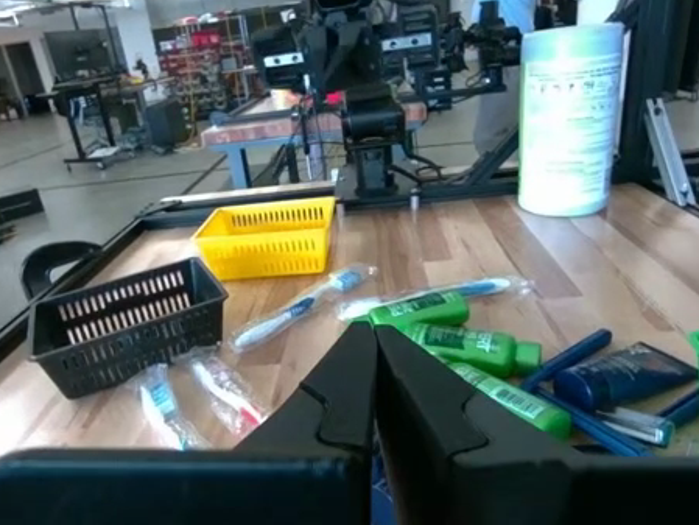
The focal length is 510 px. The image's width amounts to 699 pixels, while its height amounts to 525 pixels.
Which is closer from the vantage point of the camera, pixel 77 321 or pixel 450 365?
pixel 450 365

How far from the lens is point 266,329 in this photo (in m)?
0.45

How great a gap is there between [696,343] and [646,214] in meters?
0.38

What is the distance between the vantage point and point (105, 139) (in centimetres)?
483.4

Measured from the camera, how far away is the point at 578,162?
0.61m

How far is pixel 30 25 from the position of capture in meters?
4.31

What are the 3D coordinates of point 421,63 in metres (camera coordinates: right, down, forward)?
(0.068, -0.191, 0.489)

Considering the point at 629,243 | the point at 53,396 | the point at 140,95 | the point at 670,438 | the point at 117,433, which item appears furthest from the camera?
the point at 140,95

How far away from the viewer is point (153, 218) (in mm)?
785

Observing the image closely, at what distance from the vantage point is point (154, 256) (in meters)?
0.68

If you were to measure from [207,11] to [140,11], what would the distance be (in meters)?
0.59

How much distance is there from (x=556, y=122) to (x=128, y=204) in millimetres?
3739

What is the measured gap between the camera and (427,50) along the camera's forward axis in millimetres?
478

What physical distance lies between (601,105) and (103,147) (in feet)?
16.59

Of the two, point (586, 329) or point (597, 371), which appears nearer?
point (597, 371)

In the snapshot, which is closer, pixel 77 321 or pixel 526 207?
pixel 77 321

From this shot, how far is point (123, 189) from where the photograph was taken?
4.18 metres

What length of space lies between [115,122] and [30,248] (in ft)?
6.01

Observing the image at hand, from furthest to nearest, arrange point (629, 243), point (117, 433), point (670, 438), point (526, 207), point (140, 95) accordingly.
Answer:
point (140, 95) > point (526, 207) > point (629, 243) > point (117, 433) > point (670, 438)

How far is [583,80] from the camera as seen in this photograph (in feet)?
1.88

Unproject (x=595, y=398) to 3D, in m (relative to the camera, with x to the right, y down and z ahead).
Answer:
(0.148, 0.082, 0.308)

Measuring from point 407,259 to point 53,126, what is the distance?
559.3cm

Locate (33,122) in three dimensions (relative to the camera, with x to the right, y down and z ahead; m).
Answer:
(-3.217, -1.426, 4.960)
